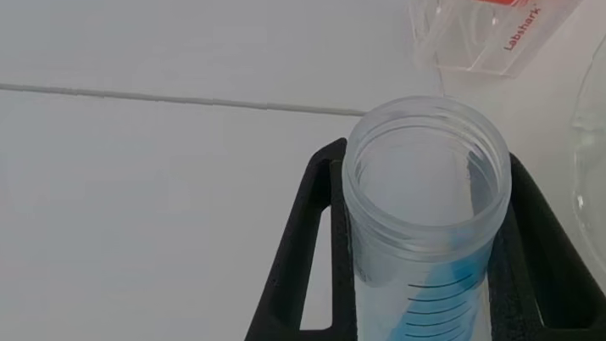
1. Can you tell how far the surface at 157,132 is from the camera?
Roughly 43.1 cm.
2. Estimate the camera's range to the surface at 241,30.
The depth is 47.8 cm.
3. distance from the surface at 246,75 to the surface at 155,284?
They're about 18.2 cm apart.
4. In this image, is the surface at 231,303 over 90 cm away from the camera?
no
